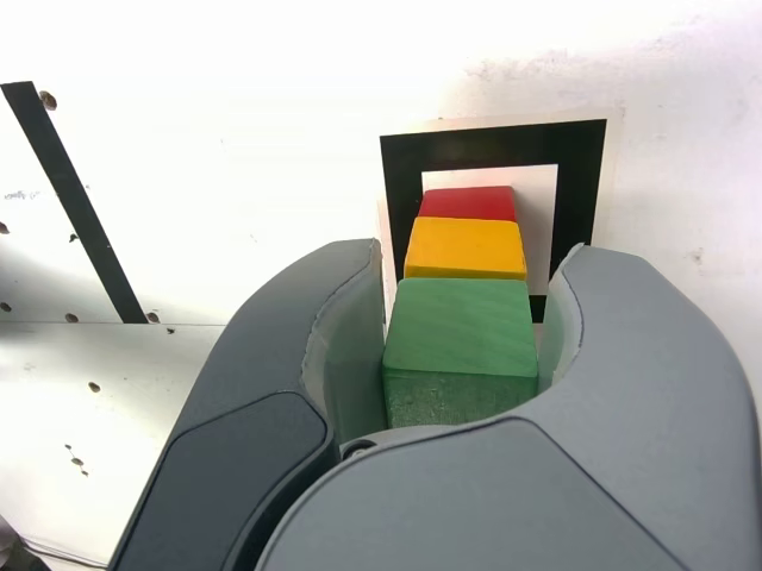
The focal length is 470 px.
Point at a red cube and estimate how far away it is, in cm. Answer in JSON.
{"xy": [482, 202], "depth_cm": 20.2}
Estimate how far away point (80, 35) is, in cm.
21.2
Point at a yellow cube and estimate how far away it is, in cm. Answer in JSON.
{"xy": [448, 246], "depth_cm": 16.3}
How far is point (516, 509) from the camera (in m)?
0.05
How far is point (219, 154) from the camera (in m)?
0.23
